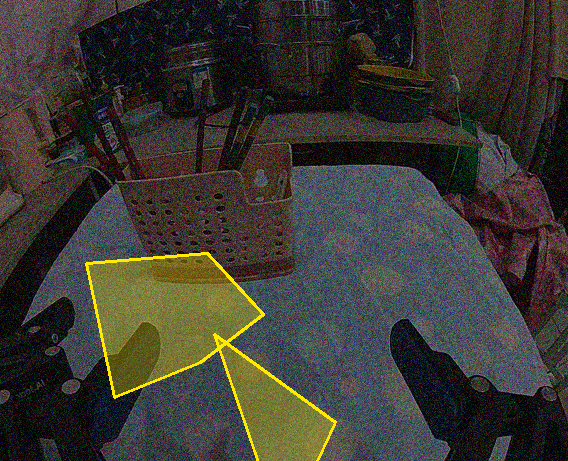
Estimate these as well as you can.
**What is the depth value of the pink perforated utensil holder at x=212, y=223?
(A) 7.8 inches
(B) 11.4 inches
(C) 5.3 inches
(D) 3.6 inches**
B

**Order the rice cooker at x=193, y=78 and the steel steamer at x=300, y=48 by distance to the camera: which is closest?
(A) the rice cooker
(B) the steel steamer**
B

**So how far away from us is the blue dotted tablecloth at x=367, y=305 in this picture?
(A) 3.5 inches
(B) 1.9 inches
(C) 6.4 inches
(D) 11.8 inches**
D

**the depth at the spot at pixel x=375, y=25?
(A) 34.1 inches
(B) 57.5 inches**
A

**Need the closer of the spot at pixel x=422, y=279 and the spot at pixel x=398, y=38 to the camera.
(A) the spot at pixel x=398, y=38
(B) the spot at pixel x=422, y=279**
B

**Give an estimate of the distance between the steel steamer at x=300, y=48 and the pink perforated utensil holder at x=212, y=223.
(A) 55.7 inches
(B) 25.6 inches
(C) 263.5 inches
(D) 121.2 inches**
B

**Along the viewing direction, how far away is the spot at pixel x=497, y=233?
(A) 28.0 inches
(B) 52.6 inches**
A

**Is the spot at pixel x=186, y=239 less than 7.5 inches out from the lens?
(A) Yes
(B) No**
B

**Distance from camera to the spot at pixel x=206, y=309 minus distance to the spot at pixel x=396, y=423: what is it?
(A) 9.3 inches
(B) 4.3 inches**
B

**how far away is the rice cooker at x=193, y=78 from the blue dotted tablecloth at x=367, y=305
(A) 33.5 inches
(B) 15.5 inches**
A

